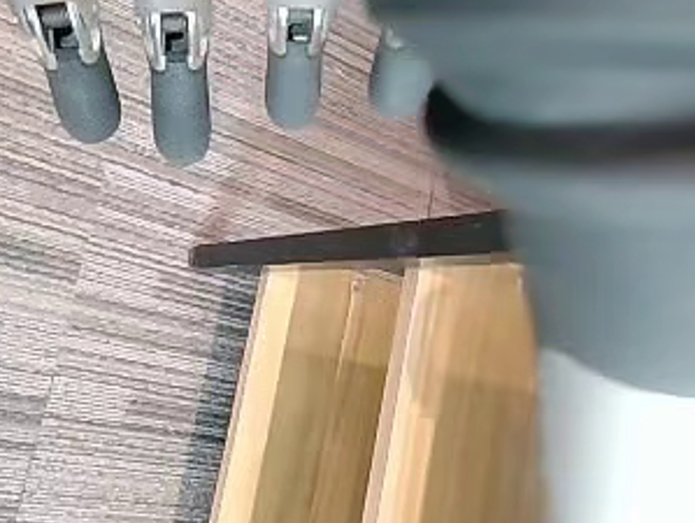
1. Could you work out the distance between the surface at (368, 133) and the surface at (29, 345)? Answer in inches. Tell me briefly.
~16.6 inches
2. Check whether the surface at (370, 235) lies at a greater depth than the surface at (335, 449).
No
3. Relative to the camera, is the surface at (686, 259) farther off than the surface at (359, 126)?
No
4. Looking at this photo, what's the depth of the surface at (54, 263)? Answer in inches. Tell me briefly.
Estimated at 21.7 inches.
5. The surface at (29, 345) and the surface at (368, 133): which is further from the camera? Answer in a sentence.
The surface at (368, 133) sits farther back.
